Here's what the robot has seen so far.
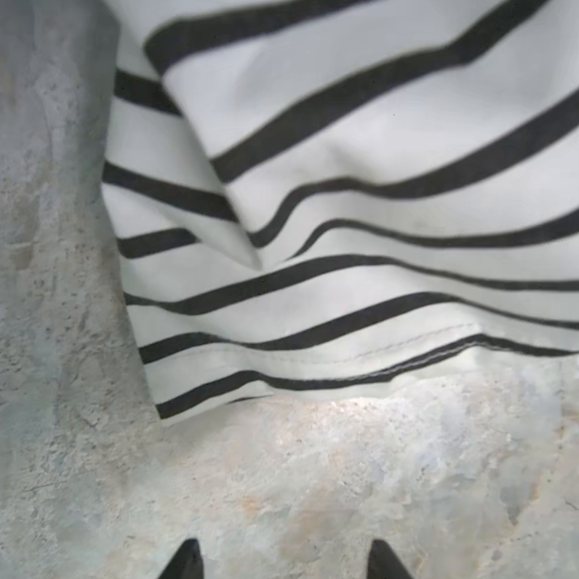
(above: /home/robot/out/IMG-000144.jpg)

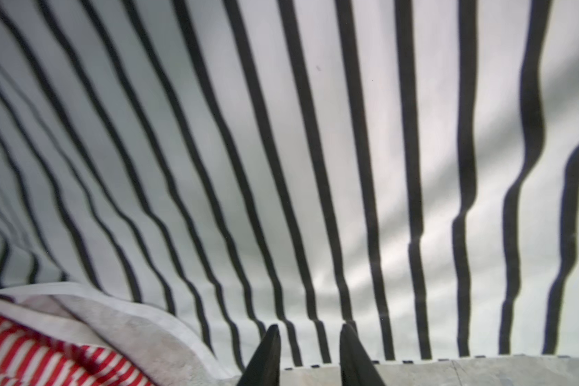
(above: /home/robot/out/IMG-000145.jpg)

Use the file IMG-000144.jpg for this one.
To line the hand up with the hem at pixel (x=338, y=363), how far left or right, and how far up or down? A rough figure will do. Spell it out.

two centimetres to the right and two centimetres up

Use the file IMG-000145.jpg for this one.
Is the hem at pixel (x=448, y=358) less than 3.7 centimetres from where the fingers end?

no

